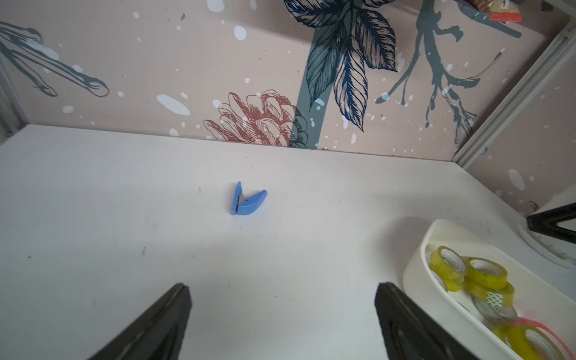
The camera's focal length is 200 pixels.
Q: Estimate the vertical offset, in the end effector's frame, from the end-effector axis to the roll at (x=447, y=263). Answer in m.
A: The up/down offset of the roll at (x=447, y=263) from the tool axis, in the gripper's own frame, is 0.161 m down.
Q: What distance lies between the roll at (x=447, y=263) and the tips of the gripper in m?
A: The separation between the fingertips and the roll at (x=447, y=263) measures 0.334 m.
